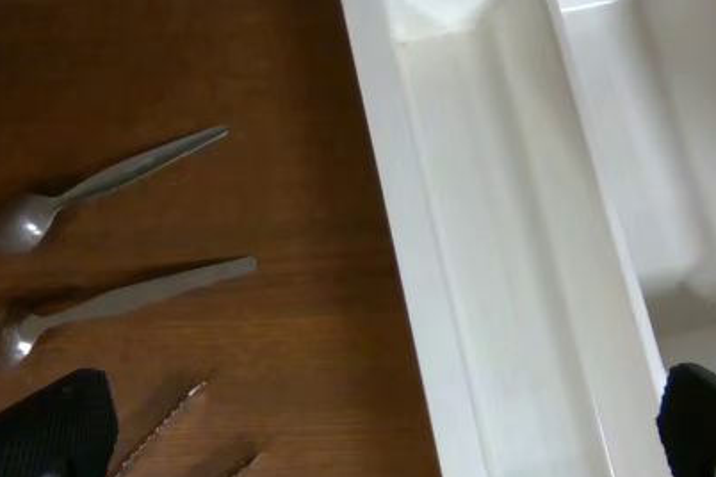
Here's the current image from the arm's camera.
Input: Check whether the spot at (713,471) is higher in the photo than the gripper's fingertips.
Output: No
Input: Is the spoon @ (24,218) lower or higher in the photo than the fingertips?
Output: Higher
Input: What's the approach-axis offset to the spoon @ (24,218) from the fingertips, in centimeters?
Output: 17.3 cm
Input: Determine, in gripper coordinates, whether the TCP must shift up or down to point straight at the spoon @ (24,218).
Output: Down
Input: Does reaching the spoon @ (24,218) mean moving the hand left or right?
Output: Left
